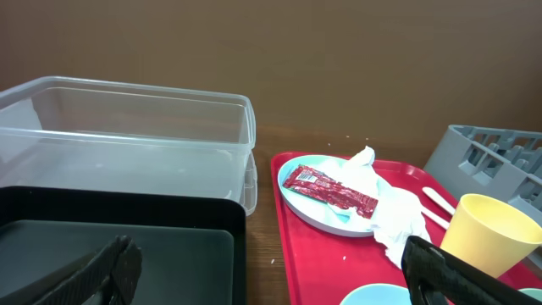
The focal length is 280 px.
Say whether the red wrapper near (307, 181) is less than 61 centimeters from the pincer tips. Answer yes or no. yes
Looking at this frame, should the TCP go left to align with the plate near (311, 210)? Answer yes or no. no
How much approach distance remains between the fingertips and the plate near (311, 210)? The plate near (311, 210) lies ahead of the gripper tips, along the gripper axis, by 23.9 centimeters.
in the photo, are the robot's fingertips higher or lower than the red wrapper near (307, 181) In the photo, the robot's fingertips appear lower than the red wrapper near (307, 181).
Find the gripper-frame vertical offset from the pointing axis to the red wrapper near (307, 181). For the arm to point straight at the red wrapper near (307, 181), its up/down shift in gripper coordinates is 14.8 centimeters down.
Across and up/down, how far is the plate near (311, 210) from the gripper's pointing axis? In the end effector's frame, pointing the fingers straight at the plate near (311, 210) calls for a shift of 5.5 centimeters right and 16.8 centimeters down.
